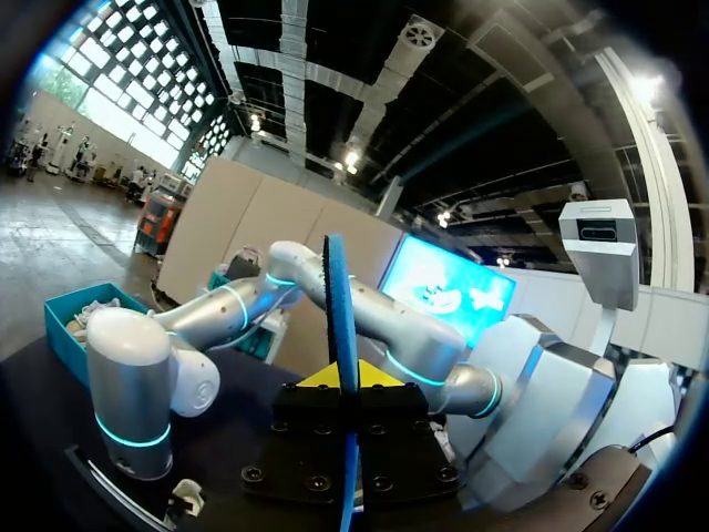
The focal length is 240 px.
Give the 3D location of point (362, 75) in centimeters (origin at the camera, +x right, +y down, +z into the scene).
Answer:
(20.6, -403.9, 359.1)

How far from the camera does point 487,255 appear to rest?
7088mm

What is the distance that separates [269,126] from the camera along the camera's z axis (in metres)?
6.730

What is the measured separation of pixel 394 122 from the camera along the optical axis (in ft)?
16.649

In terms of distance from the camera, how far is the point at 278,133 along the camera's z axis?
6.984m

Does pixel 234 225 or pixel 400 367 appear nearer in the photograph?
pixel 400 367

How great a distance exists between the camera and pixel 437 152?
492.3cm

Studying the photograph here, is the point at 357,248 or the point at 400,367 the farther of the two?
the point at 357,248

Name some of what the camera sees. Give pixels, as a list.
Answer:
- insole (335, 299)

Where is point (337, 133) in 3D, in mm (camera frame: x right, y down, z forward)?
(-458, -4080, 6075)

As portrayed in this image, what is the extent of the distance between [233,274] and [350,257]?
107.0cm

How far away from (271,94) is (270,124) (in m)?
1.552

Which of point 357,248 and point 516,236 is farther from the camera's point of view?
point 516,236

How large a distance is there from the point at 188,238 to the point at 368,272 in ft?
6.597

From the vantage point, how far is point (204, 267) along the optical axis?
2157mm

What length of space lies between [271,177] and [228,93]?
20.928ft

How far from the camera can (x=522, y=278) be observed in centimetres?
244.6

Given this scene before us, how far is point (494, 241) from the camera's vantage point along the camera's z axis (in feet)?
21.095
